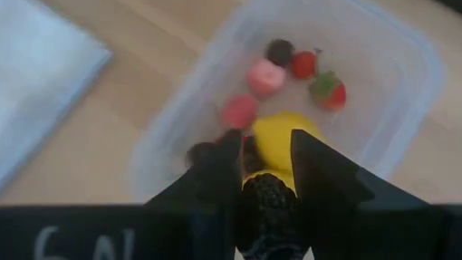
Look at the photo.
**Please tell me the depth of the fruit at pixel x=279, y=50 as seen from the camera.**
Around 24.7 centimetres.

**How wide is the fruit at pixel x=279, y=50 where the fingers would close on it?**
Around 2.2 centimetres across.

